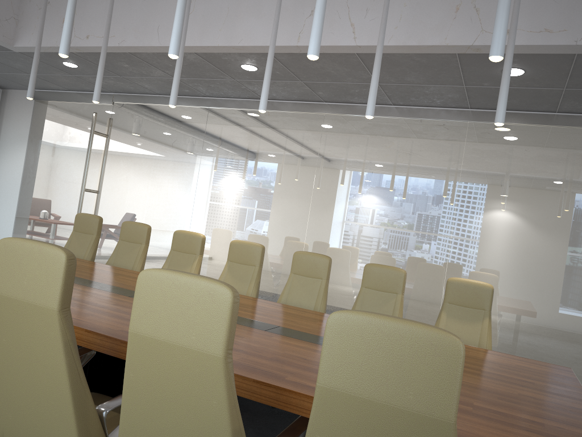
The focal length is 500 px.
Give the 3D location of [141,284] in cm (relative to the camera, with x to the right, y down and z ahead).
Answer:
(-58, 25, 194)

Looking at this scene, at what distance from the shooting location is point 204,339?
181 cm

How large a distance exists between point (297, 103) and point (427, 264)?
2995 mm

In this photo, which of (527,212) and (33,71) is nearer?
(33,71)

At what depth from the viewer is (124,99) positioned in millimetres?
8803

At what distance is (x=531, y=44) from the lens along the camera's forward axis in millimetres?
4312

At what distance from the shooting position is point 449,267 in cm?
650

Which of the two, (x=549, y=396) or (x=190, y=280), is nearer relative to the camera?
(x=190, y=280)

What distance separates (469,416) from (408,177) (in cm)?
476

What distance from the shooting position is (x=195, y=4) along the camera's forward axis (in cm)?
573

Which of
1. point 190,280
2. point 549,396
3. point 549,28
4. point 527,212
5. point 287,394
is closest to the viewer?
point 190,280

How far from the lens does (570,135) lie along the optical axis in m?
6.08

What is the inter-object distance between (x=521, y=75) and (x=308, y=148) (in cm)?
312

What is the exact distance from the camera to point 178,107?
8.37m

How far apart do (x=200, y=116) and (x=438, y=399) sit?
24.0 ft

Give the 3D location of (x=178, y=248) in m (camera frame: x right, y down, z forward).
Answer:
(-1.34, 0.36, 6.03)

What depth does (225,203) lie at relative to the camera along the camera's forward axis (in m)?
7.88

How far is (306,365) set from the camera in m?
2.79

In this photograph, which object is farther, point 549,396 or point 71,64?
point 71,64

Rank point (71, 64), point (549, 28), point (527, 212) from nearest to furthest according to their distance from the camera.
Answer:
point (549, 28)
point (527, 212)
point (71, 64)

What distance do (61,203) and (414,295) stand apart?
6.53 meters

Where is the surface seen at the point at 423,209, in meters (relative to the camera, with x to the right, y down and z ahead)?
(1.75, -0.12, 6.69)

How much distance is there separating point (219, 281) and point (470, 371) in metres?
2.15
